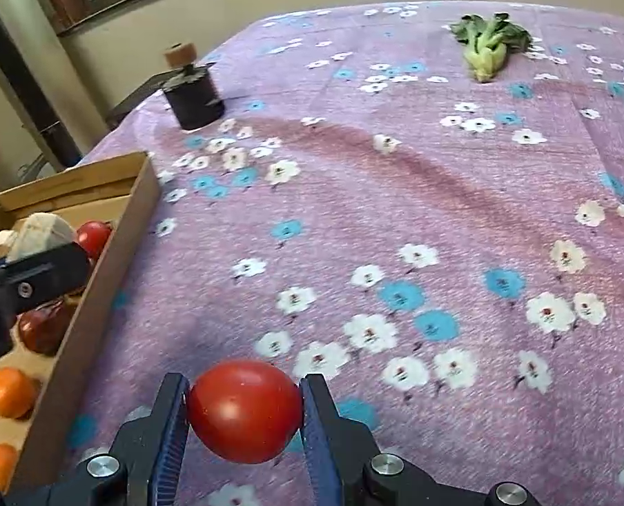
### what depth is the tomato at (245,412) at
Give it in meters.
0.102 m.

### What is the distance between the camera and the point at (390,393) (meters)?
Roughly 0.182 m from the viewpoint.

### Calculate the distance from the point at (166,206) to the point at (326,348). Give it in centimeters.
The distance is about 20.5 cm.

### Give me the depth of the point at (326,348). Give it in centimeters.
Approximately 20.7 cm.

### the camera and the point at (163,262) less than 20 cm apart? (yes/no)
No.

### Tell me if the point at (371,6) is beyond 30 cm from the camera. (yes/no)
Yes.

